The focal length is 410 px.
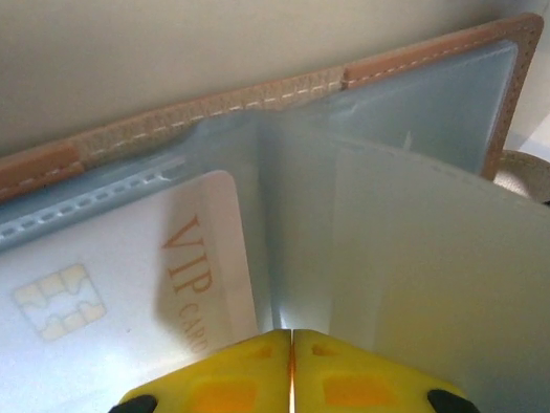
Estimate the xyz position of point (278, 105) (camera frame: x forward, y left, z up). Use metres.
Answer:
(0.069, -0.001, 0.017)

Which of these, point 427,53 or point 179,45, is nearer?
point 179,45

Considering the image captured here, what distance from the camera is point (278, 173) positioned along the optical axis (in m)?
0.07

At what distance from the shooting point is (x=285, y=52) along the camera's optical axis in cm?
6.7

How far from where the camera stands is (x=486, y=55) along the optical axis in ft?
0.30

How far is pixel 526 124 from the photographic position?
0.13m

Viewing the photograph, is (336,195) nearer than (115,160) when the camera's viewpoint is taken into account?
No

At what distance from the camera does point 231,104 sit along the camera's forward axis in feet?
0.21

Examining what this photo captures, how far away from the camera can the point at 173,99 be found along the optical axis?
0.06 metres

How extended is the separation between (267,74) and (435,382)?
2.24 inches

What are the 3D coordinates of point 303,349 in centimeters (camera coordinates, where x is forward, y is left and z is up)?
(7.9, -0.5, -2.7)

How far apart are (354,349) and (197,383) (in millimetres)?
30

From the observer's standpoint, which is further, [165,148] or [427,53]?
[427,53]

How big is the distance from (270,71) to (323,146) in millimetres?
16

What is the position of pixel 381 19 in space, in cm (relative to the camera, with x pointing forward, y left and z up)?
(7.4, -2.0, 3.4)

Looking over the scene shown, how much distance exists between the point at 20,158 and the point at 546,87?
13.8 centimetres

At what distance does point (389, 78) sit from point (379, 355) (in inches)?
2.08

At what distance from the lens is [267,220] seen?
81 millimetres

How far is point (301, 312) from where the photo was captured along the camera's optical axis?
98 millimetres

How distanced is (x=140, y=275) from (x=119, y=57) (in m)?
0.03

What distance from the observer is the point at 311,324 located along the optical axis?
97 millimetres
